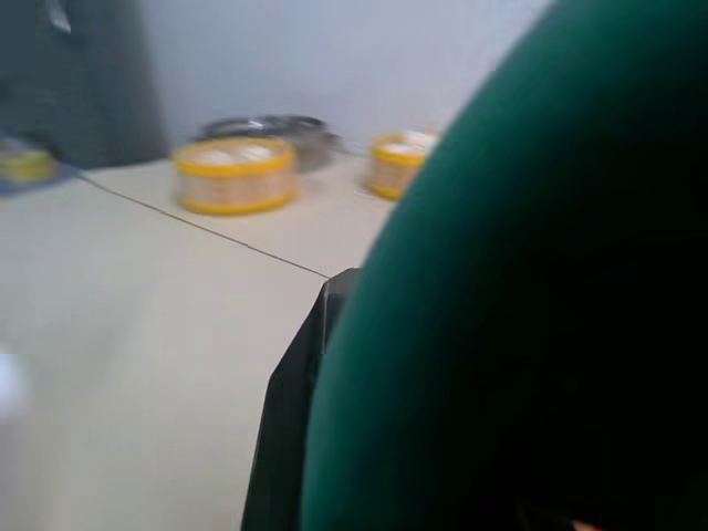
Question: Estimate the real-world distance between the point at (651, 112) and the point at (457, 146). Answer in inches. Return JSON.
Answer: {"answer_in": 0.7}

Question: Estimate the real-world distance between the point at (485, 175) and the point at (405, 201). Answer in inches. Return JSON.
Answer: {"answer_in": 0.3}

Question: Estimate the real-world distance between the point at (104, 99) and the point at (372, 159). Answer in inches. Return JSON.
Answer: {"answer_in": 25.1}

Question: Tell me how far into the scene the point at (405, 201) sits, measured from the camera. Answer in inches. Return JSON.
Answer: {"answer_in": 1.8}

